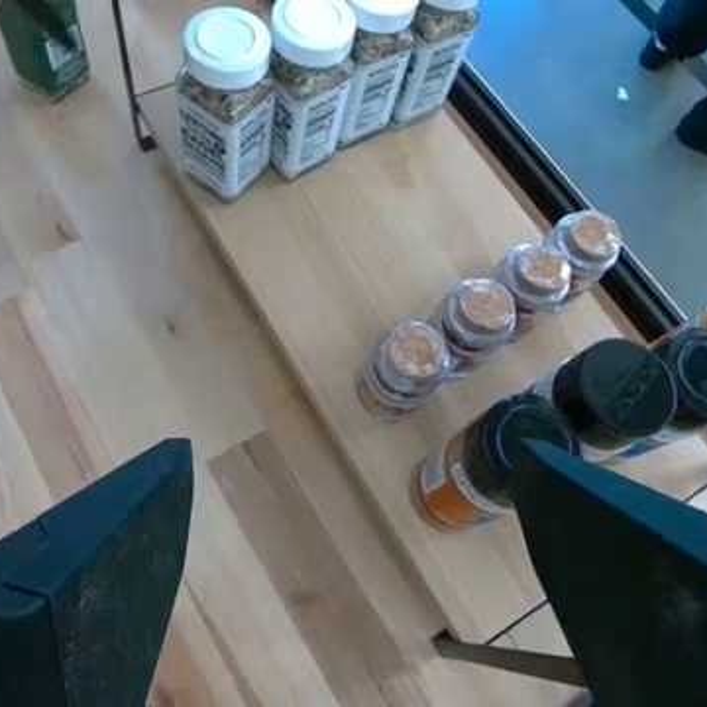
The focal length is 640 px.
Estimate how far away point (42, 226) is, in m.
0.438
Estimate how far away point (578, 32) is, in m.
1.740
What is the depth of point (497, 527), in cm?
34.6
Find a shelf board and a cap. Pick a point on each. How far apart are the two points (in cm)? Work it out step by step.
Shelf board: pixel (352, 242), depth ~ 41.0 cm
Cap: pixel (226, 32), depth ~ 32.2 cm
Difference in the image plane ~ 11.6 cm
Depth difference = 41.0 - 32.2 = 8.8 cm
Straight-line distance = sqrt(difference in the image plane**2 + depth difference**2) = sqrt(11.6**2 + 8.8**2) = 14.6 cm
